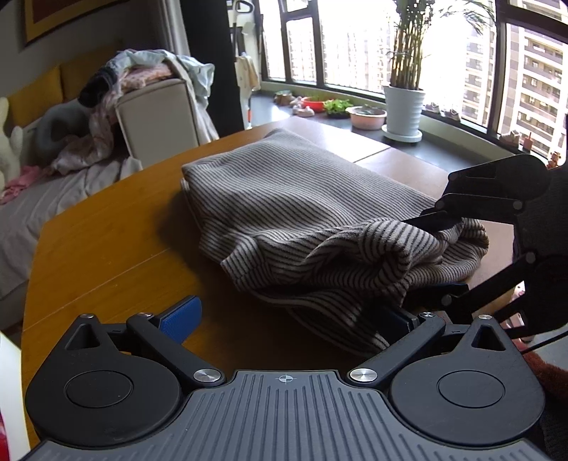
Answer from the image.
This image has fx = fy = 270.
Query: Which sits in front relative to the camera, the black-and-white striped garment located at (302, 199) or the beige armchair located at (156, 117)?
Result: The black-and-white striped garment is in front.
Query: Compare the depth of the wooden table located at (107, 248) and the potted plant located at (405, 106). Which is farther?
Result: The potted plant is the more distant one.
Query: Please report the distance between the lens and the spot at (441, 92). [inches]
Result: It's 62.2 inches away.
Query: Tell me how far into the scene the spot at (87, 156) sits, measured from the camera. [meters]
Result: It's about 0.724 meters away.
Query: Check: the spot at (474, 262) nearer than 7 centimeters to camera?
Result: No
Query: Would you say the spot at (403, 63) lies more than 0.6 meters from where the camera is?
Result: Yes
